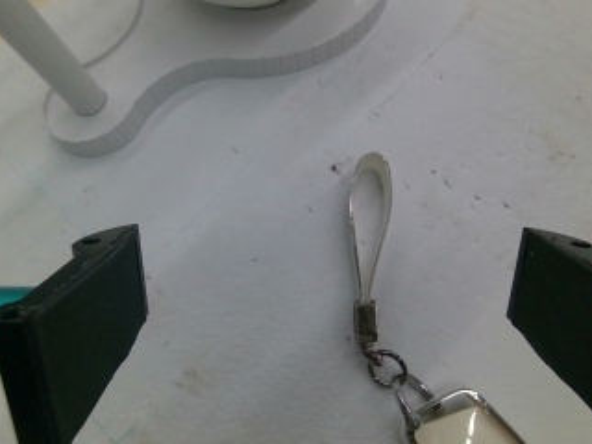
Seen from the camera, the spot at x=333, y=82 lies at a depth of twenty-four centimetres.
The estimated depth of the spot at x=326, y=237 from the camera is twenty centimetres.
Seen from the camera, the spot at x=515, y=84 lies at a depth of twenty-three centimetres.
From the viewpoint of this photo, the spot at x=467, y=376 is eighteen centimetres away.
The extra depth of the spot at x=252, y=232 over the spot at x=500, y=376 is three centimetres.
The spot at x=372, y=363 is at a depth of eighteen centimetres.
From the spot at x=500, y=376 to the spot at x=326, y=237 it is ten centimetres.
